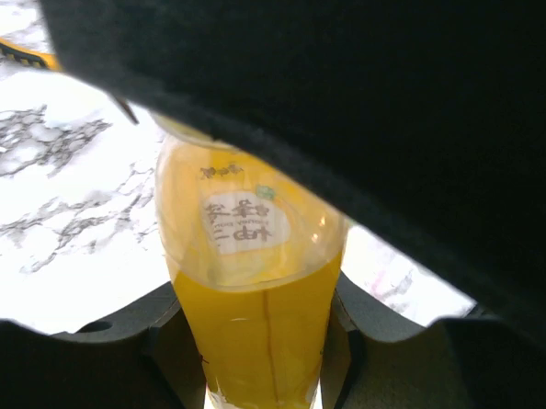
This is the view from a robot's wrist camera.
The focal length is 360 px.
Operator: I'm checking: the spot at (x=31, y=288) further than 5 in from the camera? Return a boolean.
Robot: true
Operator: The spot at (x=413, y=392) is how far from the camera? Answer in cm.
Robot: I'd estimate 4.4 cm.
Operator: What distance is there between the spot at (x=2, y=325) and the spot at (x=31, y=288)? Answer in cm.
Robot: About 31.7 cm apart.
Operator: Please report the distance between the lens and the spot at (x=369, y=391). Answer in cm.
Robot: Approximately 6.1 cm.
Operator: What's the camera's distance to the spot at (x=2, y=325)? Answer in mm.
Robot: 36 mm from the camera.
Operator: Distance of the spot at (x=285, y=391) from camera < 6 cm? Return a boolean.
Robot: false
